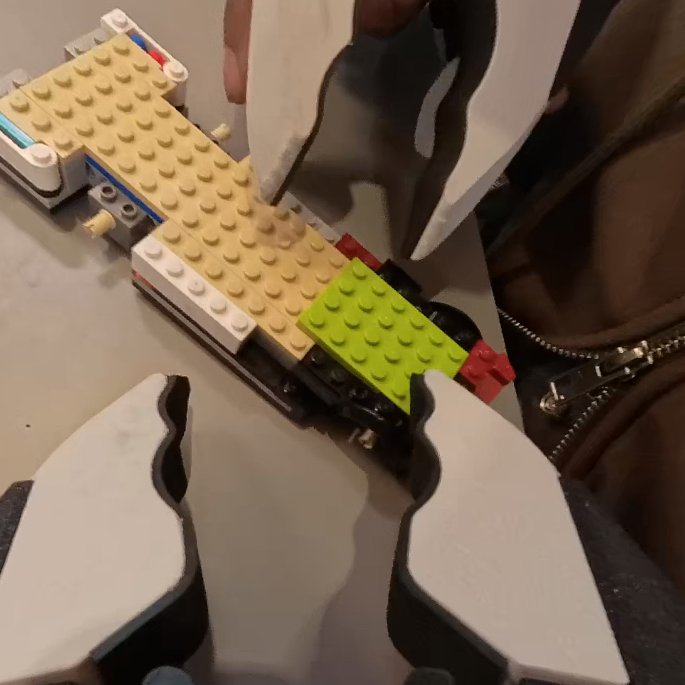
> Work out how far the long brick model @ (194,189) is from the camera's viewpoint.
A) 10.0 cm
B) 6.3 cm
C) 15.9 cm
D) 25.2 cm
C)
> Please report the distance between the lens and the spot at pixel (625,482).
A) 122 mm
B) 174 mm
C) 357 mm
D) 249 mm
B)
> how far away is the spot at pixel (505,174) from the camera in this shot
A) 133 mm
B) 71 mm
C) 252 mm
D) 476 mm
C)
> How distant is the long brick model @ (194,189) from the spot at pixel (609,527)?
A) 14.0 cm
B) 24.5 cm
A)
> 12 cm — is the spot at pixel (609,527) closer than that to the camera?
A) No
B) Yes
B)
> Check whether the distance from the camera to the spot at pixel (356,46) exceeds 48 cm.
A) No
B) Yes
A)
